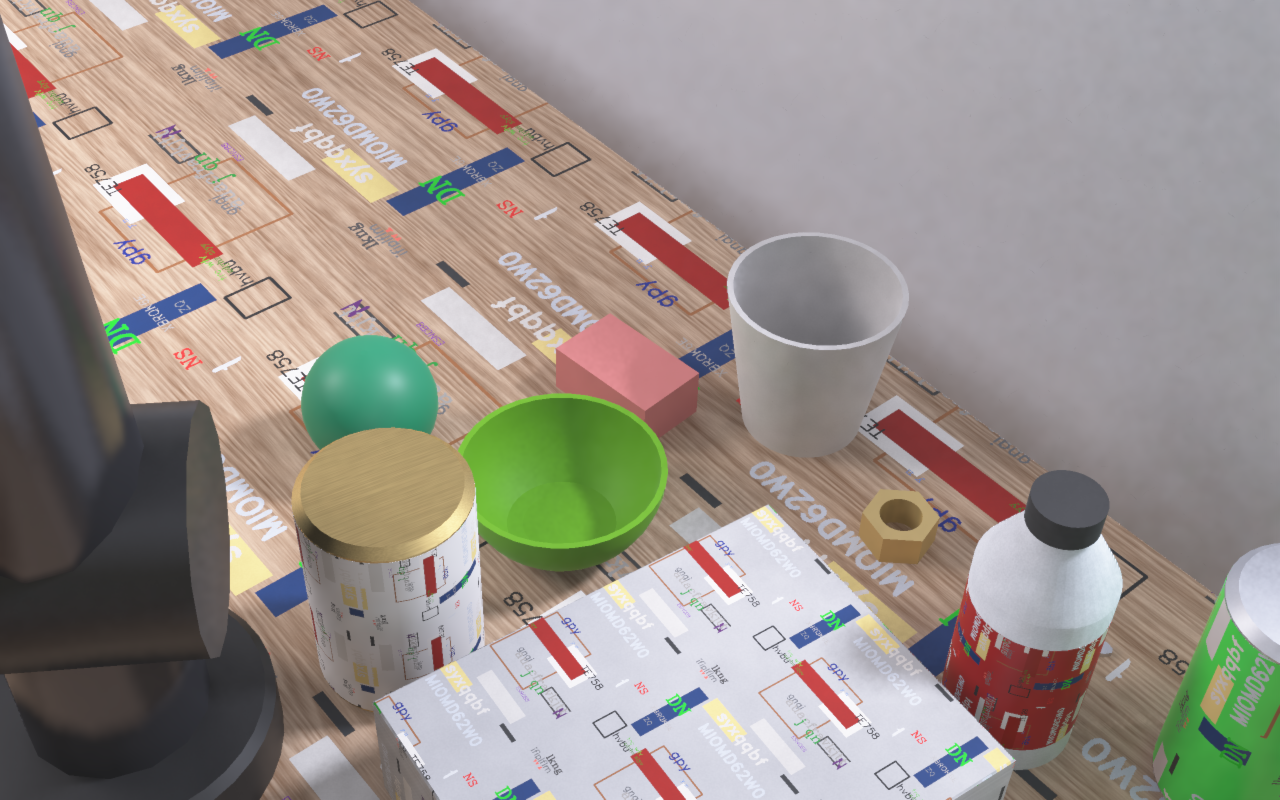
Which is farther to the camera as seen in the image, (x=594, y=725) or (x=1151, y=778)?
(x=1151, y=778)

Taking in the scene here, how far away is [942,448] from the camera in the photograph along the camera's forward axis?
84.4cm

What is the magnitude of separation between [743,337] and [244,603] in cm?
26.6

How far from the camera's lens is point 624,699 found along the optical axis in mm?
651

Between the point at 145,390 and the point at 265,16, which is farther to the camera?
the point at 265,16

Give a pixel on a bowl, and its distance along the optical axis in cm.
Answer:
(564, 480), 81.4 cm

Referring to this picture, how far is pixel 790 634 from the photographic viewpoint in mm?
677

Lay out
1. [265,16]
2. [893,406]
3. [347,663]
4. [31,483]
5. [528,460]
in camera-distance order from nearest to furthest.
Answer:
[31,483] < [347,663] < [528,460] < [893,406] < [265,16]

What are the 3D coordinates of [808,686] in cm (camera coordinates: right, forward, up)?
(6.7, 65.8, -11.5)

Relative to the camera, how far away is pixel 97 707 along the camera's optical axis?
0.62 m

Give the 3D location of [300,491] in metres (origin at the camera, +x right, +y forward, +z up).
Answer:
(-0.137, 0.662, -0.037)

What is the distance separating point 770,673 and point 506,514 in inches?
7.32

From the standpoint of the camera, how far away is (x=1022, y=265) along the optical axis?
3.145 feet

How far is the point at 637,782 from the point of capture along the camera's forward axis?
2.048 ft

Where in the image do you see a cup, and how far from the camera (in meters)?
(811,309), 0.853 meters

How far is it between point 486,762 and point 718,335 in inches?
13.36

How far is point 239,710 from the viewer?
26.58 inches

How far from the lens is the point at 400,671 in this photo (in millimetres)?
692

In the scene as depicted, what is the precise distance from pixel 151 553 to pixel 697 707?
220mm
